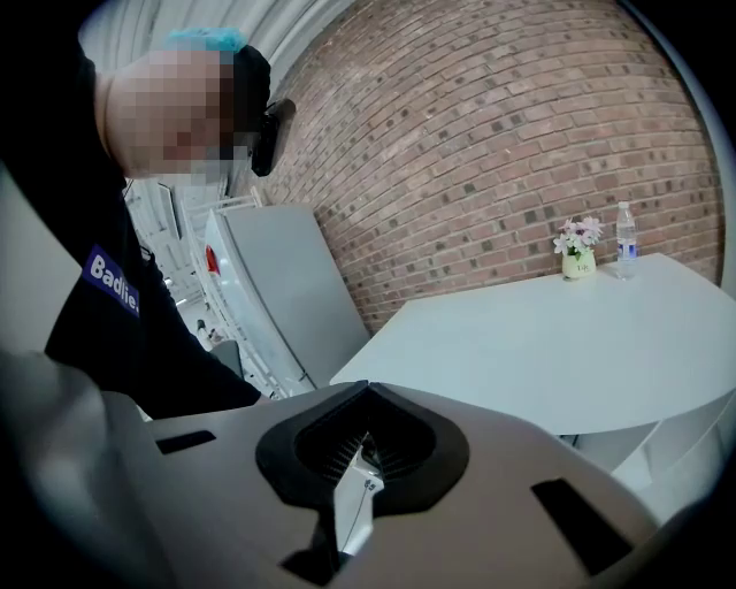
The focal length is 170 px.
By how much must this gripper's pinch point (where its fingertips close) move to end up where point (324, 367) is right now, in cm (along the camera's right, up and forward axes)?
(-22.1, -30.6, 70.5)

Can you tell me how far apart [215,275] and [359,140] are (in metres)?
0.997

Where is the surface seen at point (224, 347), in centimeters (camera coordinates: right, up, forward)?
(-74.4, -27.1, 71.7)

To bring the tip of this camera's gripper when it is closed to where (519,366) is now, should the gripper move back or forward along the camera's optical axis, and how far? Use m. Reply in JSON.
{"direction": "forward", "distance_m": 0.174}

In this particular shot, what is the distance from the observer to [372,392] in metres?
0.097

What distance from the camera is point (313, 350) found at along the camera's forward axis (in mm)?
781

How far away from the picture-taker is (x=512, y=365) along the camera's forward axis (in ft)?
0.963

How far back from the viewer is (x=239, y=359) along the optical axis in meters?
0.678

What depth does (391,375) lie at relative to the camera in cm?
44.3

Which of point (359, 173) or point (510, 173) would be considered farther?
point (359, 173)

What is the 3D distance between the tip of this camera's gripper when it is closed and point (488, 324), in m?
0.487

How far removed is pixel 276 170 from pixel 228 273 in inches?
35.37

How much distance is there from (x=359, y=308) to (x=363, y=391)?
1.049 metres

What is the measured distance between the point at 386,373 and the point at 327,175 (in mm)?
981

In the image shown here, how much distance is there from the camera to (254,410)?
68mm

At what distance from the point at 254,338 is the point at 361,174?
38.88 inches

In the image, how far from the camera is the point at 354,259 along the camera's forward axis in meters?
0.981

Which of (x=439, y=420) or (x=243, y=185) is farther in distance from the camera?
(x=243, y=185)

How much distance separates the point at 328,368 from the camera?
826 mm

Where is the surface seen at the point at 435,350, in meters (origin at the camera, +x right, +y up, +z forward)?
(0.180, -0.156, 0.462)

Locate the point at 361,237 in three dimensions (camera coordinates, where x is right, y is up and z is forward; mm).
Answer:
(-49, 299, 887)

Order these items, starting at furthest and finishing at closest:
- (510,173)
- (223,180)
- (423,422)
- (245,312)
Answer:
(223,180) > (245,312) > (510,173) > (423,422)

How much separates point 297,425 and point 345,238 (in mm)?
972

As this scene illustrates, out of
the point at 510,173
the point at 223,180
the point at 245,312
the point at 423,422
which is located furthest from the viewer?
the point at 223,180

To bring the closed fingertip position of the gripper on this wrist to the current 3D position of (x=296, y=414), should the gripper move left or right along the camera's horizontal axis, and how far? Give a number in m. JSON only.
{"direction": "left", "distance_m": 0.028}

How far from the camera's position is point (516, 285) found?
0.536 meters

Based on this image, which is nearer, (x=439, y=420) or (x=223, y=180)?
(x=439, y=420)
